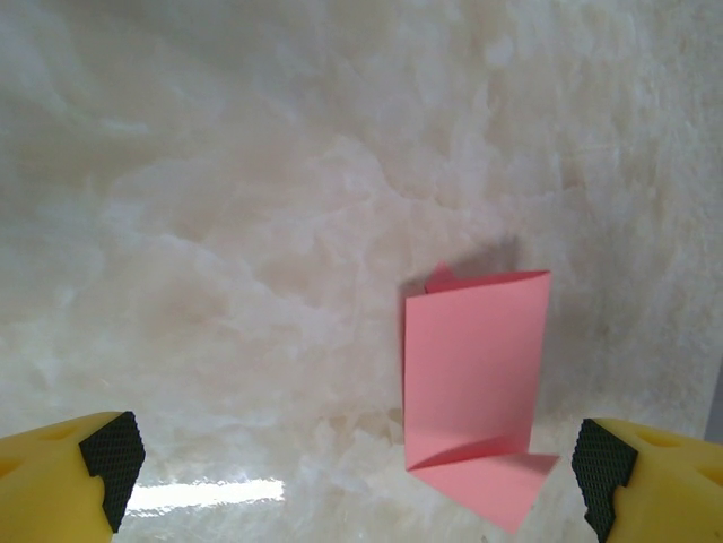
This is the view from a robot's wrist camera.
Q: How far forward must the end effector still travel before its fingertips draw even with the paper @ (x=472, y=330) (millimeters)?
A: 133
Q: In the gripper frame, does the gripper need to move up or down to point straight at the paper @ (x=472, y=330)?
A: down
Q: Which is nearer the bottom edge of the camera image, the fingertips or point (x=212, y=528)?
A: point (x=212, y=528)
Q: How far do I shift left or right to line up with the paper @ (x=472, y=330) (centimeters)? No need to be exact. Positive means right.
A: 6
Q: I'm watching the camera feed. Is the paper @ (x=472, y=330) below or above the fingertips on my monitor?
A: above
